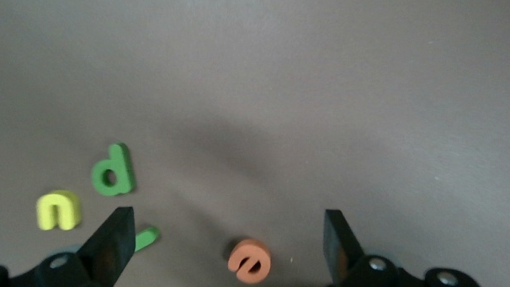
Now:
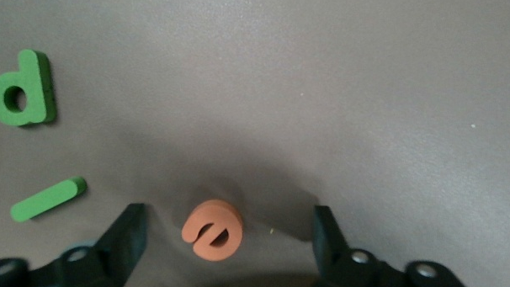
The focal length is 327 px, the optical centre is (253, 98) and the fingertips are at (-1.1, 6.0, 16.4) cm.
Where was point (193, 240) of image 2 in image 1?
[236, 269]
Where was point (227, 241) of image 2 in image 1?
[260, 269]
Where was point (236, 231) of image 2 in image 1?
[266, 261]
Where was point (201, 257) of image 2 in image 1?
[242, 281]
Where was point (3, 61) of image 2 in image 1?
[99, 153]
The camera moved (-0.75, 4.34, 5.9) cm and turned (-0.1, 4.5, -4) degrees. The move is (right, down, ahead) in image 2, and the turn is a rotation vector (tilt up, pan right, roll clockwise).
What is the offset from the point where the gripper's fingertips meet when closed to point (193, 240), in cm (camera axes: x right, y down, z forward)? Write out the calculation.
In image 1: (236, 269)
Lens distortion: small, but there's too little parallax to triangulate reliably
Depth ≈ 14.5 cm
Right of the camera = (x − centre x) × depth ÷ focal length = (193 − 253) × 14.5 ÷ 327 = -2.7 cm
Down from the camera = (y − centre y) × depth ÷ focal length = (240 − 98) × 14.5 ÷ 327 = 6.3 cm
From the fingertips = (right, down, depth) − fingertips = (-2.7, 6.3, 14.5) − (-1.1, 6.0, 16.4) = (-1.6, 0.3, -1.9) cm
Between the fingers? yes
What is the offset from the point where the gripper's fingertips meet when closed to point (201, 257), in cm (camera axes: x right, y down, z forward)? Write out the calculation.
In image 1: (242, 281)
Lens distortion: small, but there's too little parallax to triangulate reliably
Depth ≈ 14.5 cm
Right of the camera = (x − centre x) × depth ÷ focal length = (201 − 253) × 14.5 ÷ 327 = -2.3 cm
Down from the camera = (y − centre y) × depth ÷ focal length = (257 − 98) × 14.5 ÷ 327 = 7.1 cm
From the fingertips = (right, down, depth) − fingertips = (-2.3, 7.1, 14.5) − (-1.1, 6.0, 16.4) = (-1.2, 1.1, -1.9) cm
Between the fingers? yes
